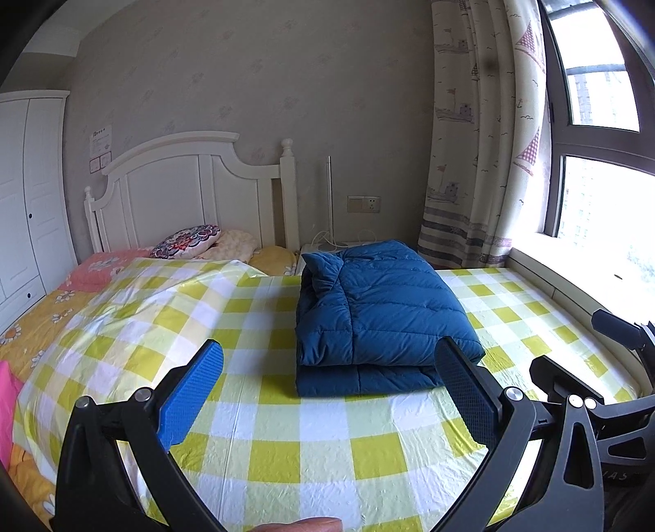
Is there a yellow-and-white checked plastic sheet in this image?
Yes.

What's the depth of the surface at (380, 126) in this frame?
112.6cm.

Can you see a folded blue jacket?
Yes.

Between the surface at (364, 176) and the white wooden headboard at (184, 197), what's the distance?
98.3cm.

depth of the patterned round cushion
97.6cm.

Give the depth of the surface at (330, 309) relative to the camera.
31.8cm.

